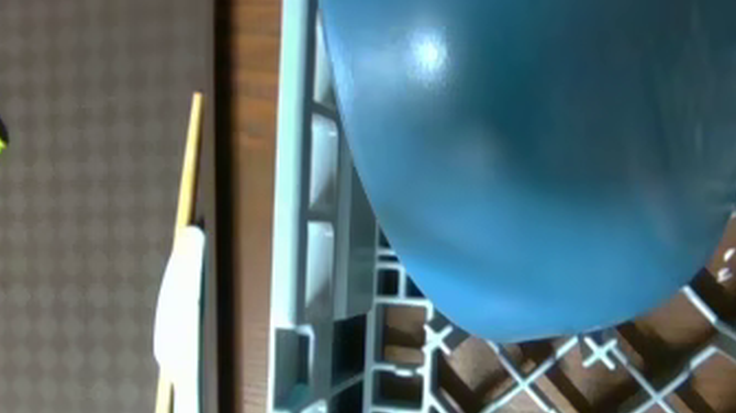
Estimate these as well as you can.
(1) what is distance of the point at (660,128) to the camera
(in cm)
Solution: 15.6 cm.
(2) what is distance of the point at (192,345) to the camera
(in cm)
Solution: 35.5 cm.
(3) what is distance of the point at (398,110) to the camera
(in cm)
Solution: 13.8 cm.
(4) what is distance of the point at (282,117) to the camera
(in cm)
Solution: 25.4 cm.
(5) what is distance of the point at (293,258) to the camera
(in cm)
Solution: 25.4 cm.
(6) what is distance of the point at (523,77) to the camera
(in cm)
Solution: 13.7 cm.
(7) Work out how far the point at (523,77) is from the point at (398,110). (in cm)
Solution: 2.4 cm.
